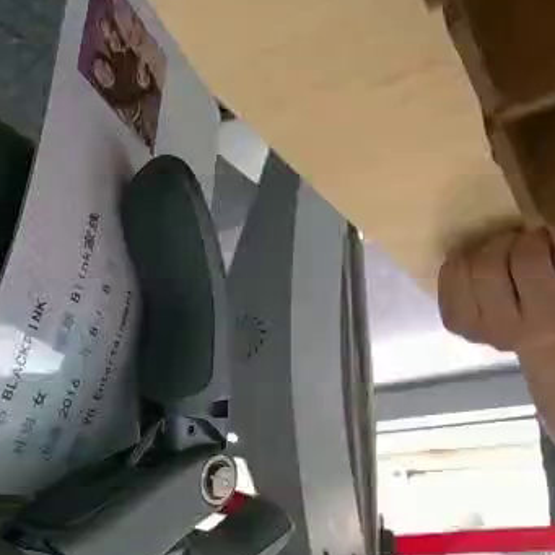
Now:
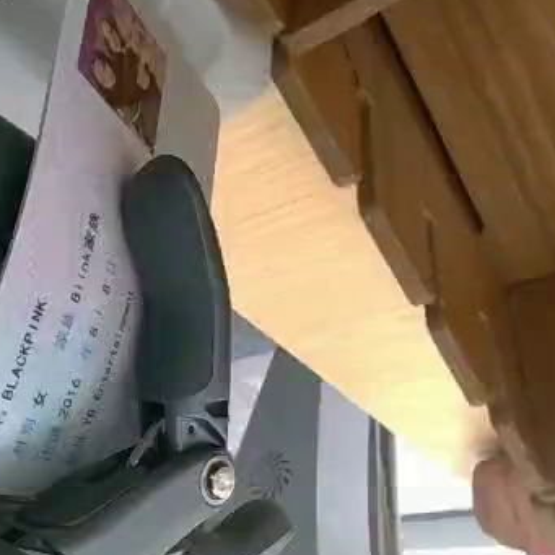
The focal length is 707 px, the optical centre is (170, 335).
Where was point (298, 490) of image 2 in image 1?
[272, 357]
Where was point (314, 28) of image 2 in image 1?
out of view
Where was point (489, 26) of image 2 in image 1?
out of view
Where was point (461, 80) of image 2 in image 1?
out of view
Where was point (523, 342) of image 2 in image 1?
out of view
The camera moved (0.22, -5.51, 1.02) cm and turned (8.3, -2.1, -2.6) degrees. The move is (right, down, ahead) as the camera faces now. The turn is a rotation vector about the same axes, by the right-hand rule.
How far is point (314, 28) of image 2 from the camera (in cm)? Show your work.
In image 1: out of view, so can't triangulate
Depth by eye ≈ 9.4 cm
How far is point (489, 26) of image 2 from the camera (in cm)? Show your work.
In image 1: out of view, so can't triangulate
Depth by eye ≈ 12.9 cm
